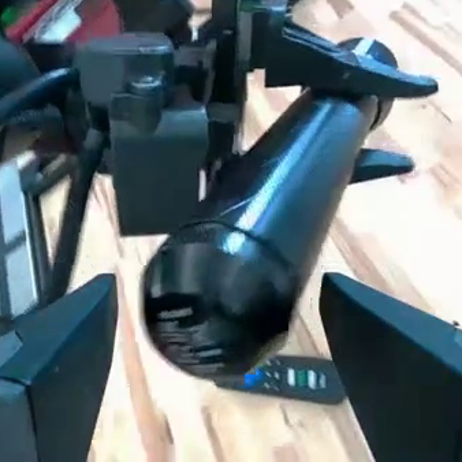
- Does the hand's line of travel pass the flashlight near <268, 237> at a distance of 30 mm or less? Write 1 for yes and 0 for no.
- 1
